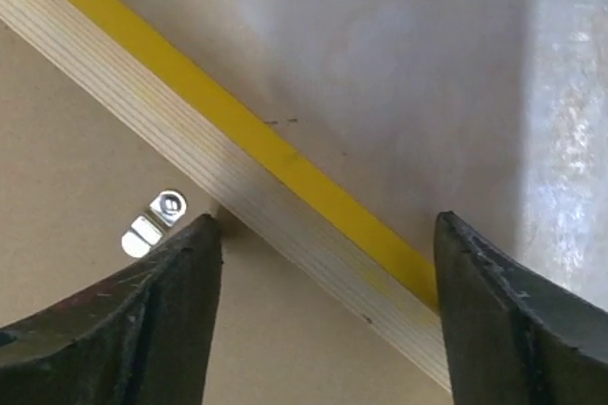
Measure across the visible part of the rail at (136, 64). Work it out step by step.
Real span ≈ 2.2 cm
Edges: (103, 105), (161, 35)
Span in the image = √((161 - 103)² + (105 - 35)²) = 91 px
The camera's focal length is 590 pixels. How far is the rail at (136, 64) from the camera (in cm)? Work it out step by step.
Distance = focal length × real span / span in the image = 590 × 2.2 / 91 = 14.3 cm
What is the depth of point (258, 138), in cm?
14.3
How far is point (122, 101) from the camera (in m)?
0.14
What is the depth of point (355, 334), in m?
0.16
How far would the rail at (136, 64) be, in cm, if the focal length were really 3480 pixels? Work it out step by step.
Distance = focal length × real span / span in the image = 3480 × 2.2 / 91 = 84.1 cm
